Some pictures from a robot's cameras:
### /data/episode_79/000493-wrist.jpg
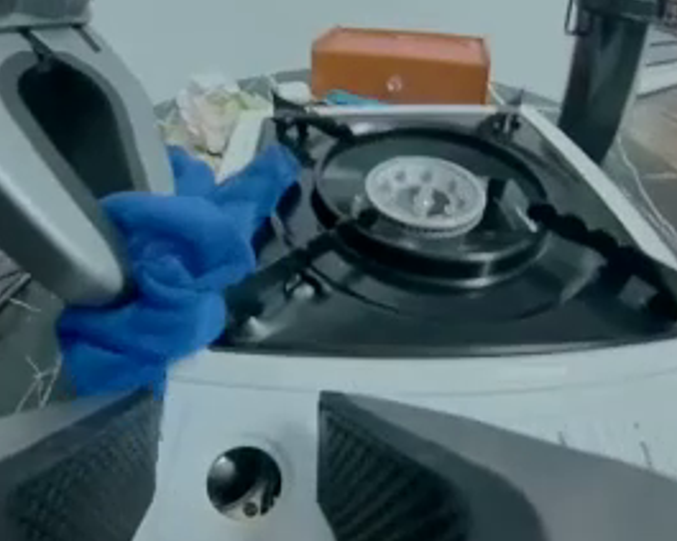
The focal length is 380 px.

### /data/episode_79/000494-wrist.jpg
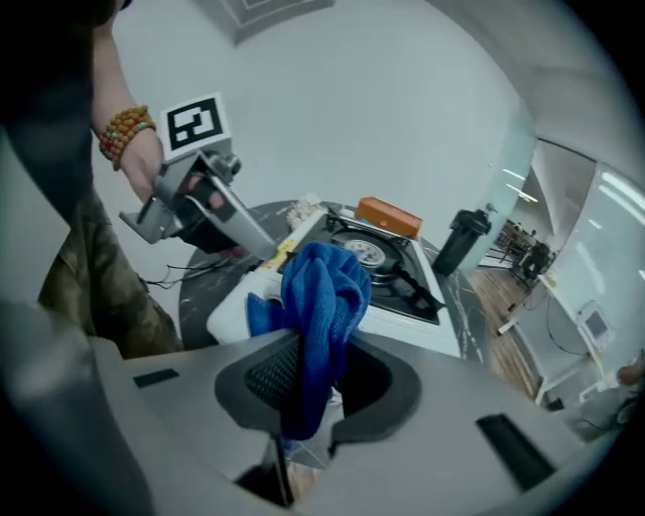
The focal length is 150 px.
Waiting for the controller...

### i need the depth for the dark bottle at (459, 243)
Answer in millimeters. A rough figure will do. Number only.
344

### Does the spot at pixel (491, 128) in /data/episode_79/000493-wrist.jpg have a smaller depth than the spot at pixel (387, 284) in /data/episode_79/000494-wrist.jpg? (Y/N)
N

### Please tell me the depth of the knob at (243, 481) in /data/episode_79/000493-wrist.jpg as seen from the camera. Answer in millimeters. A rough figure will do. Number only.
113

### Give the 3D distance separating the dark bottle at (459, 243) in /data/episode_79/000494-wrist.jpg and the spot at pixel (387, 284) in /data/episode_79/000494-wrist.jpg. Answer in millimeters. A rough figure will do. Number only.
338

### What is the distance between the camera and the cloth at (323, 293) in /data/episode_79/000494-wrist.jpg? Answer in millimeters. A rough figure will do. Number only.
97

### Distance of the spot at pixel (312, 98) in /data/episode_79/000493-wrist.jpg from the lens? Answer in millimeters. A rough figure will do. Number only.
538

